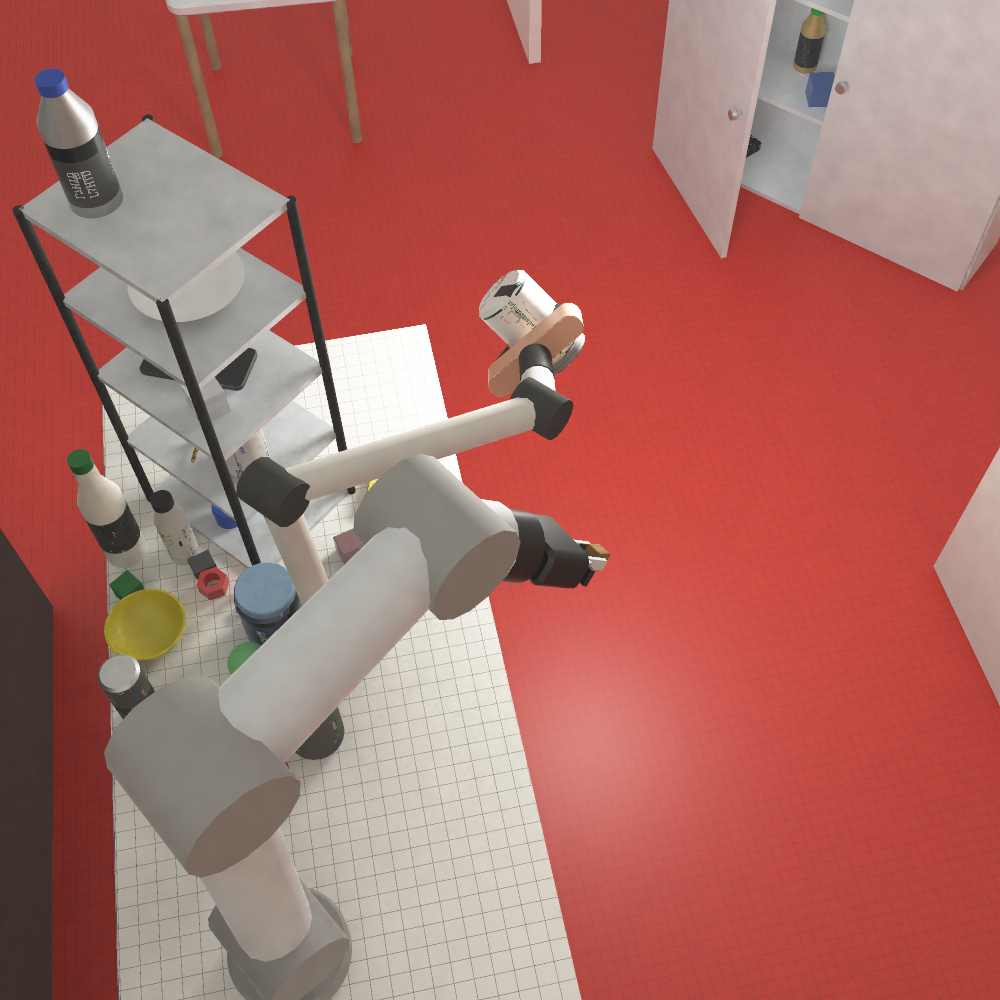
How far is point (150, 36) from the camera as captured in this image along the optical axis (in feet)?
11.664

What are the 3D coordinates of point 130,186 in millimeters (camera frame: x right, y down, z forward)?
(-416, -353, 1349)

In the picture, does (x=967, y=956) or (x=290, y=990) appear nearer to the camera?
(x=290, y=990)

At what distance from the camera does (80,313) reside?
4.718 feet

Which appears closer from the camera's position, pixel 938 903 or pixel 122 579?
pixel 122 579

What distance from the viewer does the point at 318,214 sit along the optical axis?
122.91 inches

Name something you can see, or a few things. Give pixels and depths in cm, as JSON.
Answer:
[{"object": "nut", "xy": [209, 577], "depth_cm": 171.9}, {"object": "can", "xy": [124, 683], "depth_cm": 149.2}]

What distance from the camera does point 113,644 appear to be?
1649mm

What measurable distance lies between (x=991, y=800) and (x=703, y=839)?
0.545 m

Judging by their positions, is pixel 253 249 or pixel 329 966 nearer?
pixel 329 966

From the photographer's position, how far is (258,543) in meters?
1.751

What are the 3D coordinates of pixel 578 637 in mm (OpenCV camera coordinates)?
(159, 278, 2425)

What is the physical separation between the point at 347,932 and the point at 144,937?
0.828 feet

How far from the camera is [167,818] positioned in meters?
0.930

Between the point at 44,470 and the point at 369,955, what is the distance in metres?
1.631

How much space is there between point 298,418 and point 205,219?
1.408 ft

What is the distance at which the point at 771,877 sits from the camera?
2.152m

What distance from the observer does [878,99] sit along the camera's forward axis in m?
2.700
